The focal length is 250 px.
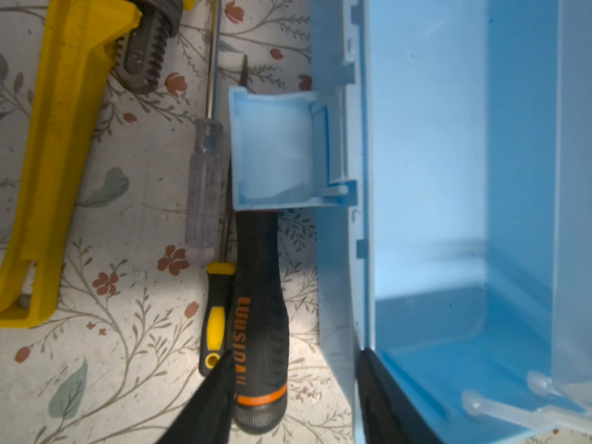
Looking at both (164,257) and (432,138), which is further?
(432,138)

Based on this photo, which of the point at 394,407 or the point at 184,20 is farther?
the point at 184,20

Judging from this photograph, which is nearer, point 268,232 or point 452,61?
point 268,232

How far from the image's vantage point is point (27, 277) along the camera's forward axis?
0.129 m

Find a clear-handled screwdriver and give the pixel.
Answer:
(204, 184)

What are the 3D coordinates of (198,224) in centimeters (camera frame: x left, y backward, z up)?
(5.4, -13.8, -0.1)

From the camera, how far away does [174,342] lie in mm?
147

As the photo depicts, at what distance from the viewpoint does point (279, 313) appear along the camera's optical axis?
0.134 meters

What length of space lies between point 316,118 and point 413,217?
4.04 inches

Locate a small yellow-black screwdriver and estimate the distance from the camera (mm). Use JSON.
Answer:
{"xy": [215, 326], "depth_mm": 138}

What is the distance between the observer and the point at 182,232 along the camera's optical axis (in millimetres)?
147

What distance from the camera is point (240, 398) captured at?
12.4cm

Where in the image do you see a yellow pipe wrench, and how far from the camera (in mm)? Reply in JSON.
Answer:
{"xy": [56, 173], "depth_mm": 119}

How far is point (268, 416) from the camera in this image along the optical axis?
0.421 ft

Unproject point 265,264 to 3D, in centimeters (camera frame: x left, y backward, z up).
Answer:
(1.6, -13.6, -2.2)

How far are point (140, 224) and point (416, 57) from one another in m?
0.201

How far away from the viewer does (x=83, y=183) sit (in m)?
0.133

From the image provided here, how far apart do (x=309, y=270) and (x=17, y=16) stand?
0.646ft

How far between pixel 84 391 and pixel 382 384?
161 millimetres

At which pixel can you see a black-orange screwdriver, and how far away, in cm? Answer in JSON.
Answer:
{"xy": [259, 326], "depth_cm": 12.8}

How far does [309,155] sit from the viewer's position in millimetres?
116
